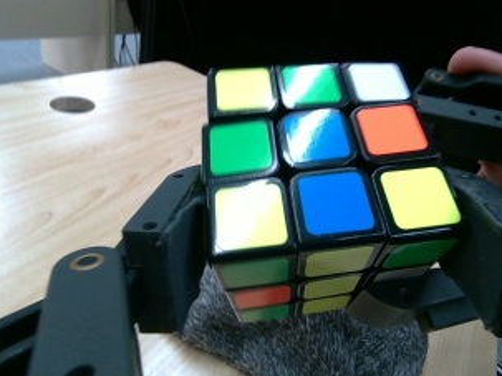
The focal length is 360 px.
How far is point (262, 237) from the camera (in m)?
0.07
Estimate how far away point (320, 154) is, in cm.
8.4
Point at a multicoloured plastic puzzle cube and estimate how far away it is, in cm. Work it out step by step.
Pixel: (333, 211)
Edges: (207, 197), (445, 178)
Size in pixels = √((445 - 207)² + (197 - 178)²) = 239 px
Physical size ≈ 5.4 cm
Distance from the camera = focal length · physical size / size in pixels = 360 · 5.4 / 239 = 8.1 cm
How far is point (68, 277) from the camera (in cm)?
6.4
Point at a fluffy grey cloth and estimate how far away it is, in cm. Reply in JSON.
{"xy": [318, 347], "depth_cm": 20.9}
